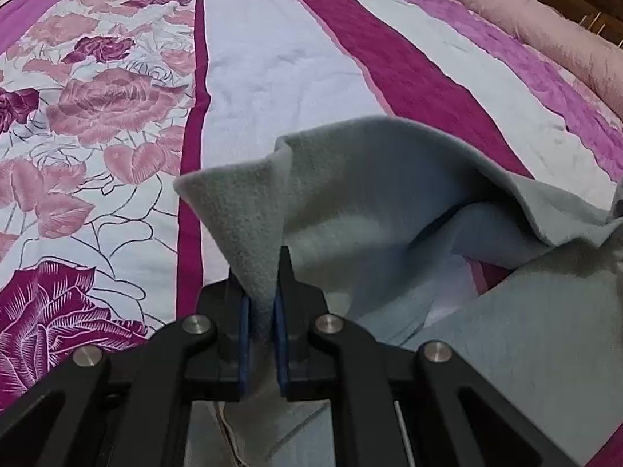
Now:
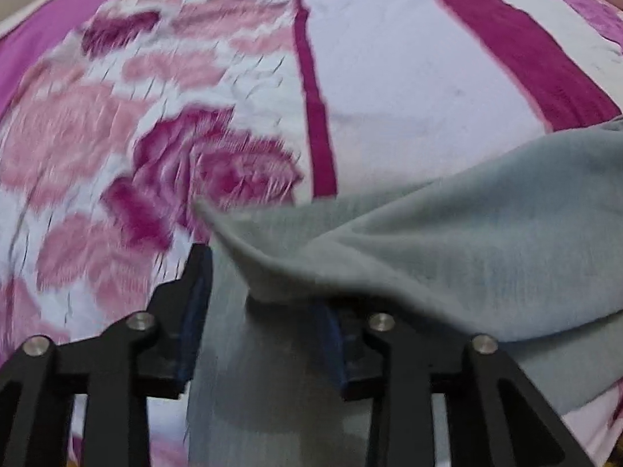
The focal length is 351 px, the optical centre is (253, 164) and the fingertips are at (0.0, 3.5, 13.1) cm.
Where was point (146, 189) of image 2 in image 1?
[8, 357]
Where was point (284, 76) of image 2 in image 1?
[159, 220]
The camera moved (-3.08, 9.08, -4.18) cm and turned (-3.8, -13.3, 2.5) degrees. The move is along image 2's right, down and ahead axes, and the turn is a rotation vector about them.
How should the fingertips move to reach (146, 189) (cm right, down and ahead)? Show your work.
Match in image 1: (8, 357)
Lens distortion: too large to triangulate
Depth by eye ≈ 21.4 cm
Right of the camera ≈ -6.8 cm
Down from the camera ≈ 1.5 cm
From the fingertips = (right, down, depth) − fingertips = (-6.8, 1.5, 21.4) − (0.0, 3.5, 13.1) = (-6.8, -2.0, 8.3) cm
Between the fingers? no
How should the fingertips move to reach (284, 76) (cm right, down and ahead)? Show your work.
Match in image 1: (159, 220)
Lens distortion: small
Corrected for the turn = (159, 220) rotated by (3.8, 13.3, -2.5) degrees = (245, 197)
Disparity in y = 197 − 76 = 121 px
Pixels from centre = 197 − 164 = 33 px
Depth = (focal length × move down − pixels from centre × move ahead) / disparity = (351 × 9.08 − 33 × (-4.18)) / 121 = (3187.08 − (-137.94)) / 121 = 3325.02 / 121 = 27.5 cm
Right of the camera ≈ 2.5 cm
Down from the camera ≈ -7.1 cm
From the fingertips = (right, down, depth) − fingertips = (2.5, -7.1, 27.5) − (0.0, 3.5, 13.1) = (2.5, -10.6, 14.4) cm
Between the fingers? no
